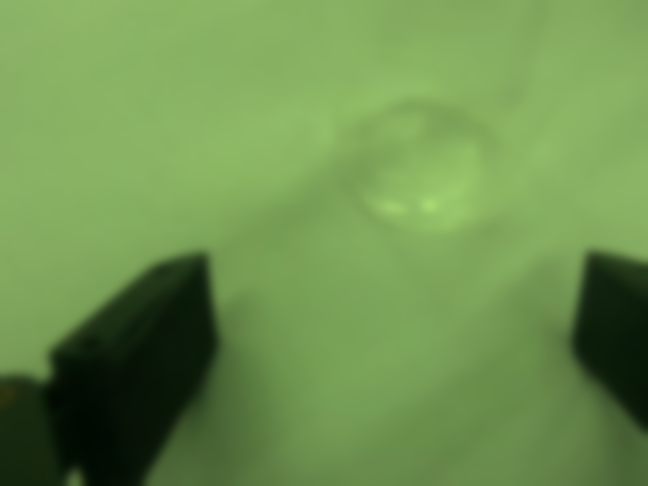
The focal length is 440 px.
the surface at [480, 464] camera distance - 87 millimetres.
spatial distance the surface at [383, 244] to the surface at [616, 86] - 99 millimetres.
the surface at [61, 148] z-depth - 134 millimetres.
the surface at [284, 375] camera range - 99 millimetres.
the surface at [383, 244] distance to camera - 113 millimetres.
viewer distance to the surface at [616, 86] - 137 millimetres.
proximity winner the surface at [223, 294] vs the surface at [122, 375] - The surface at [122, 375].
